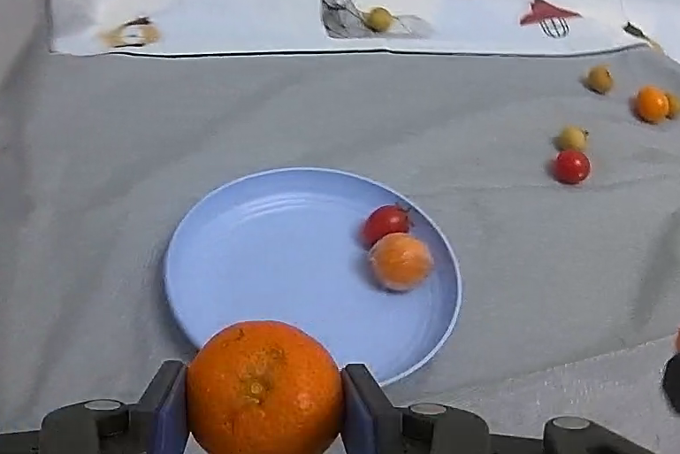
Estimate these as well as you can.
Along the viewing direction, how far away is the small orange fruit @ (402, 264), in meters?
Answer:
The small orange fruit @ (402, 264) sits about 0.429m away.
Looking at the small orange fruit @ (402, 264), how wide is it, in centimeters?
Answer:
Looks like 3.9cm.
